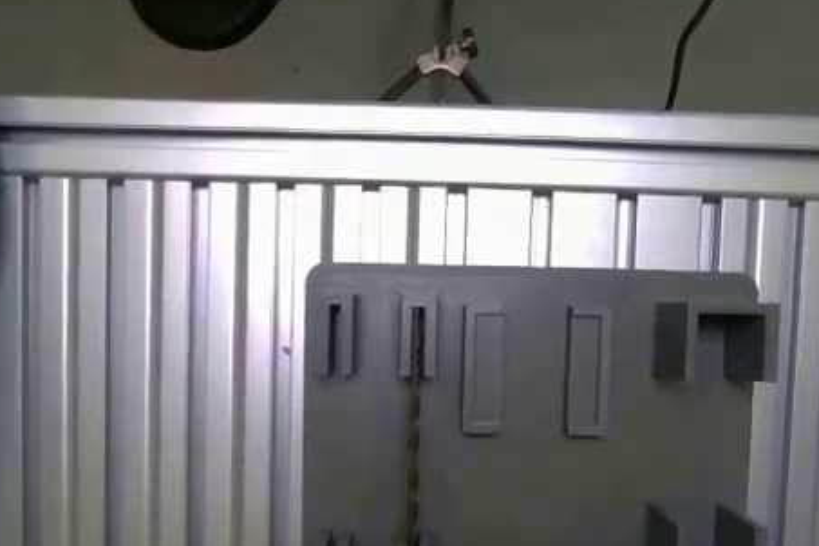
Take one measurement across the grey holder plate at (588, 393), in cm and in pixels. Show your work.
Actual span ≈ 20.4 cm
Opposite edges: (304, 491), (743, 500)
Span in the image = √((743 - 304)² + (500 - 491)²) = 439 px
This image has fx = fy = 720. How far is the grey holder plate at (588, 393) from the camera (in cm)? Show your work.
Distance from the camera = focal length · actual span / span in the image = 720 · 20.4 / 439 = 33.5 cm
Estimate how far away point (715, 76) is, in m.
1.09
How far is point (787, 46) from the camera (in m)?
1.08
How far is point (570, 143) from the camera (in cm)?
33.0
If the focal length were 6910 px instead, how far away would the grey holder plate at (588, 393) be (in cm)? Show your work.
Distance from the camera = focal length · actual span / span in the image = 6910 · 20.4 / 439 = 321.1 cm
